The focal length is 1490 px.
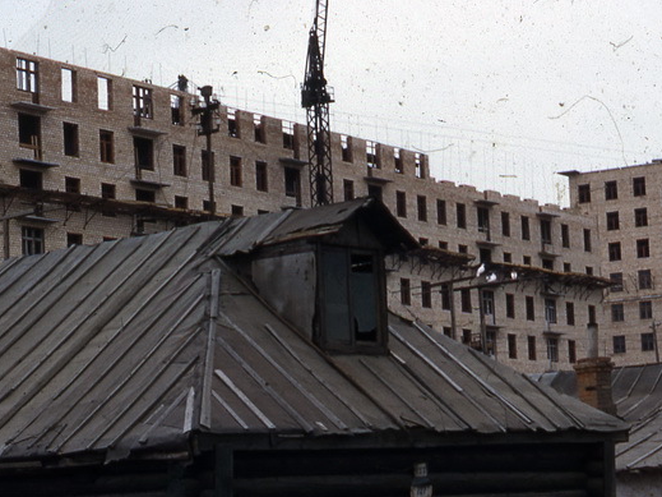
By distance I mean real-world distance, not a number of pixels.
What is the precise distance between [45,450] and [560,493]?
8221mm

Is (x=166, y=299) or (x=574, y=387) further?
(x=574, y=387)

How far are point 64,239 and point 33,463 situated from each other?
53.5 m

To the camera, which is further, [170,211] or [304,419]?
[170,211]

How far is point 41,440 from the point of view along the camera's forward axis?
62.2 ft

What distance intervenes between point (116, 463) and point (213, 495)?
137cm

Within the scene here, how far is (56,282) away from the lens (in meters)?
25.4

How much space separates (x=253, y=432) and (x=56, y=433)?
273cm

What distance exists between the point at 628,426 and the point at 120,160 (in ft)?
181

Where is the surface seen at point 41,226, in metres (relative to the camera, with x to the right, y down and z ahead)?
(-13.75, -1.02, 71.07)

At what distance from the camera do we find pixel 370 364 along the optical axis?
21.8 m

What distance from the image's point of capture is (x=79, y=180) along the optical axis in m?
73.3

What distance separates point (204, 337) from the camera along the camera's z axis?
65.7ft

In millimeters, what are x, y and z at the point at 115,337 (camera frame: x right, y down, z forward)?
(-3114, 1292, 21538)

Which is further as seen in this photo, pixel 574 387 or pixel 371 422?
pixel 574 387

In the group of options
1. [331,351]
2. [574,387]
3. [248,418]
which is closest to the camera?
[248,418]

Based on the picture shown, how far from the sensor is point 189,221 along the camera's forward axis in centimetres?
7485

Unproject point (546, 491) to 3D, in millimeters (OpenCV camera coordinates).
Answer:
(3265, 3670, 22393)

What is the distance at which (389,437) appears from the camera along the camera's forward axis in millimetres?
19709

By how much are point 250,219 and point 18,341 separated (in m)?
4.14

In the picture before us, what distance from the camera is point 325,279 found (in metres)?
21.7

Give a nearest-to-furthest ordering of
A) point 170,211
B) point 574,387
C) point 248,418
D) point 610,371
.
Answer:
point 248,418, point 610,371, point 574,387, point 170,211

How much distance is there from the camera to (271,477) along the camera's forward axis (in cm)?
1888
